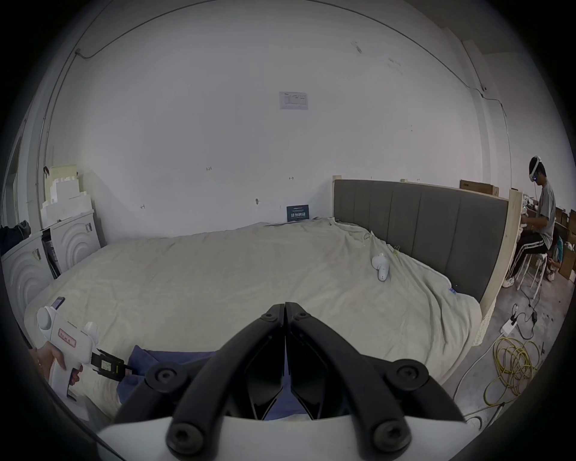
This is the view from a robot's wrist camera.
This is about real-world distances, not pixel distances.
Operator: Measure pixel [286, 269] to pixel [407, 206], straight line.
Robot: 51.5 cm
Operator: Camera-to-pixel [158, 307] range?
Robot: 39.0 cm
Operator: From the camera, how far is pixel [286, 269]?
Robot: 59.7 cm
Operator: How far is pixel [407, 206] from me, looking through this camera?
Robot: 54.0 cm
